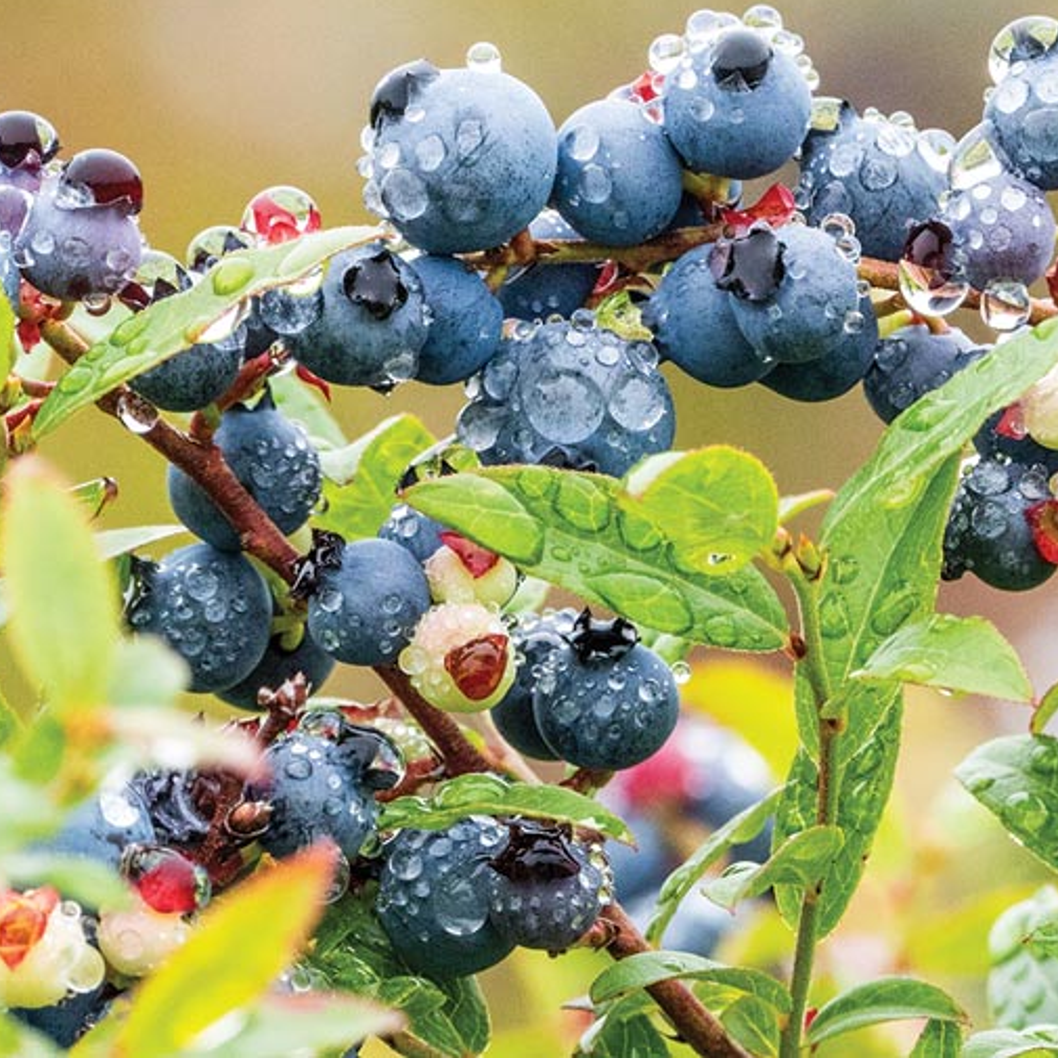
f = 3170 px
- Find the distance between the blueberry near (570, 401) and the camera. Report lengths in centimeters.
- 15.3 cm
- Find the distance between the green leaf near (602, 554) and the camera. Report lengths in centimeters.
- 15.0 cm
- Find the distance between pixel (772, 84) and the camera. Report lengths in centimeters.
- 16.0 cm
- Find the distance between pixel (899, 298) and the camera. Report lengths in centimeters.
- 16.4 cm
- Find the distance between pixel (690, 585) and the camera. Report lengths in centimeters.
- 15.4 cm
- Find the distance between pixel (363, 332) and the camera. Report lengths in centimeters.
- 15.4 cm
